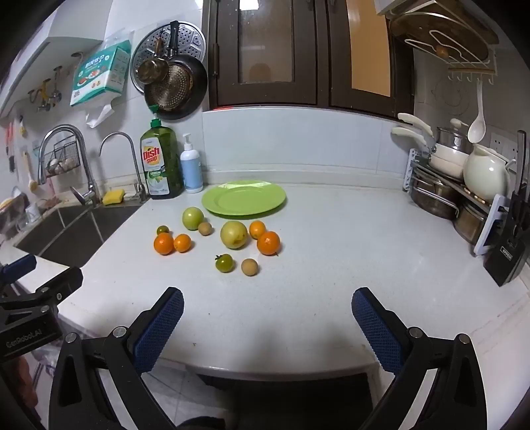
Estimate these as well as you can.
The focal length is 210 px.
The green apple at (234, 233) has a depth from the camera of 34.7 centimetres.
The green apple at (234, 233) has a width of 4.8 centimetres.
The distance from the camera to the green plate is 55.5 centimetres.
